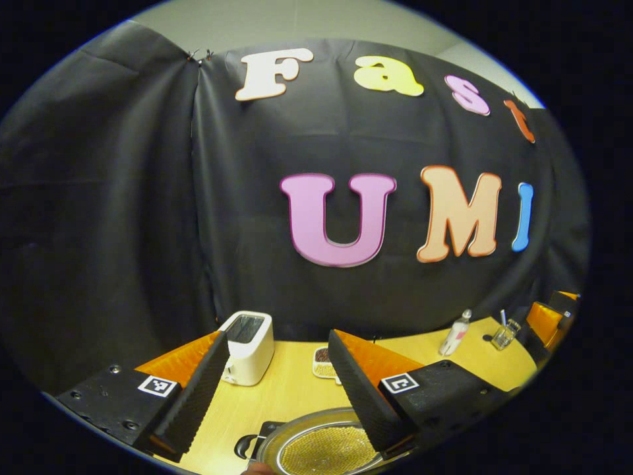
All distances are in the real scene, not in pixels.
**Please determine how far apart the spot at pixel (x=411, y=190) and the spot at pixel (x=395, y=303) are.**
~390 mm

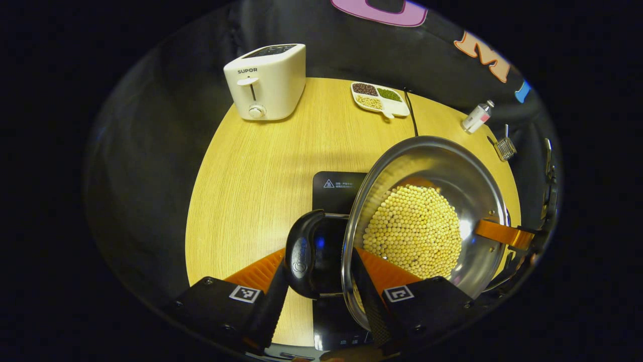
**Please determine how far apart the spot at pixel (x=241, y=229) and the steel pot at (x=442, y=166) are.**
~311 mm

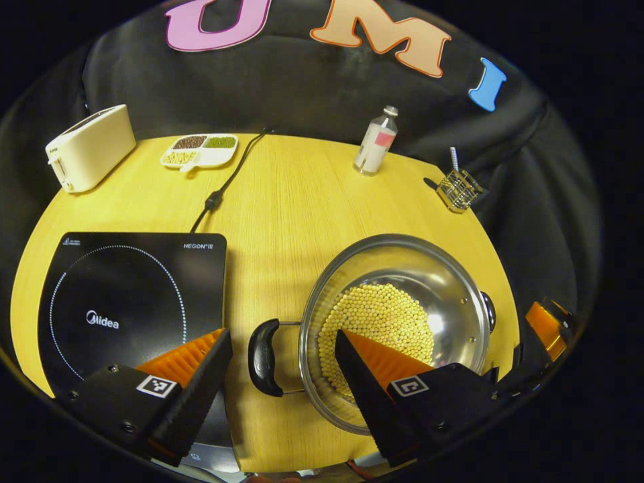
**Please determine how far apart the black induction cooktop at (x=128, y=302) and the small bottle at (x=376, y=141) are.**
~497 mm

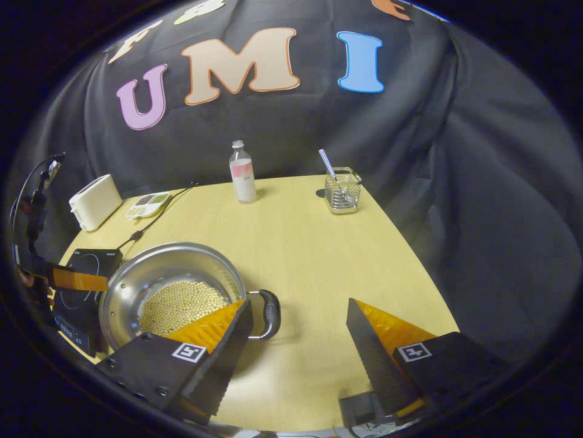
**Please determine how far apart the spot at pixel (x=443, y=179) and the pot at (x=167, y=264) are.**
~951 mm

